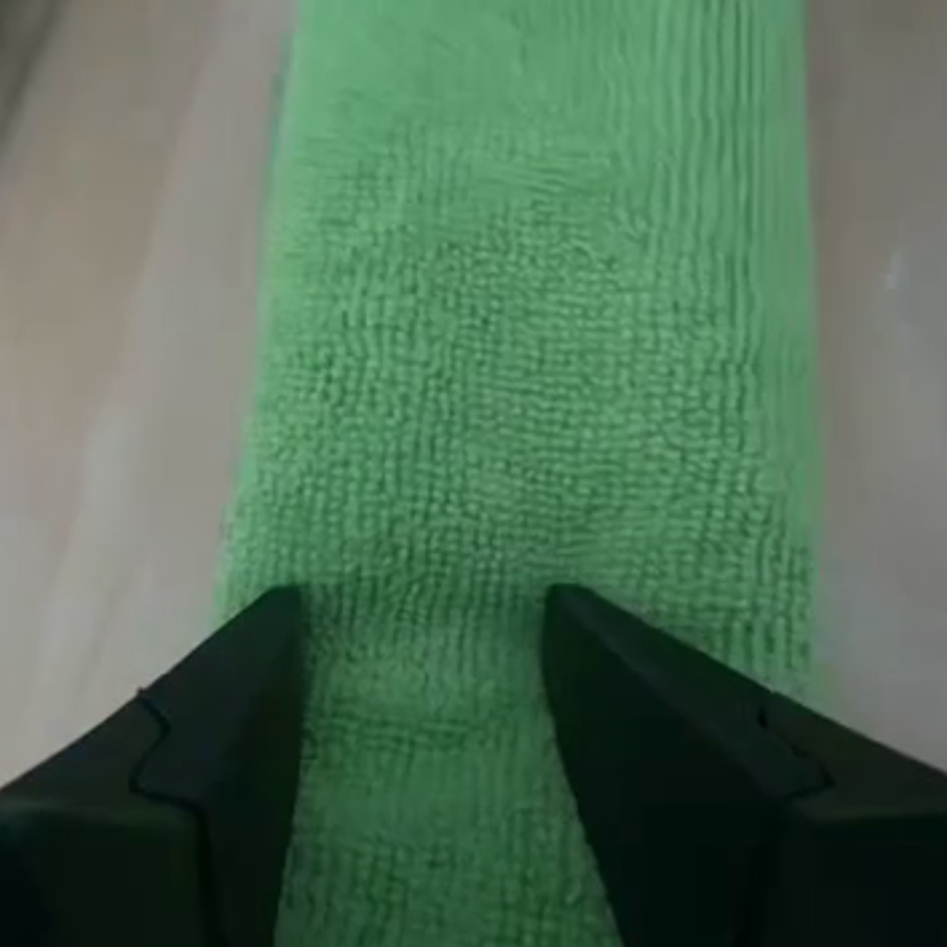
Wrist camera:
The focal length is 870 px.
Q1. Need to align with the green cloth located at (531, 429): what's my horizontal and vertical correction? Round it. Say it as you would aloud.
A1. One centimetre right, two centimetres up.

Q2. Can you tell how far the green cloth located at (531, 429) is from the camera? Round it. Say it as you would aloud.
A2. Twelve centimetres.

